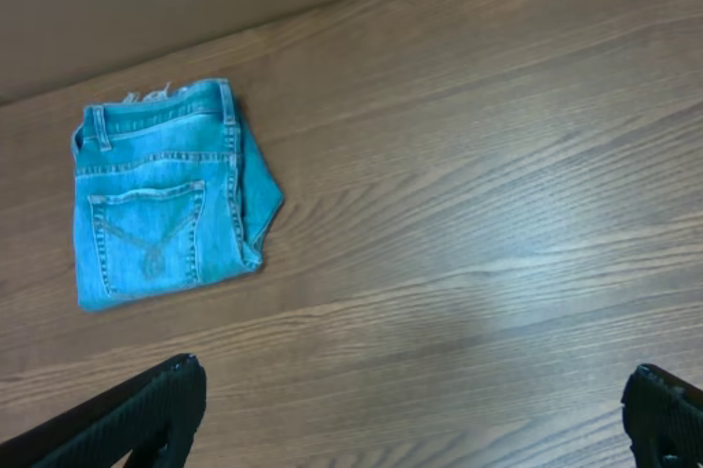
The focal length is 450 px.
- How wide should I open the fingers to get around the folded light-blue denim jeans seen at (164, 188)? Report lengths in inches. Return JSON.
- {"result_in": 8.9}
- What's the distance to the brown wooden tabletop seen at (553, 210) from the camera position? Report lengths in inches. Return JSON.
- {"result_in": 19.0}
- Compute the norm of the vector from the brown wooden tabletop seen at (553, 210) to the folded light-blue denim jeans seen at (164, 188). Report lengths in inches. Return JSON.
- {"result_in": 17.1}
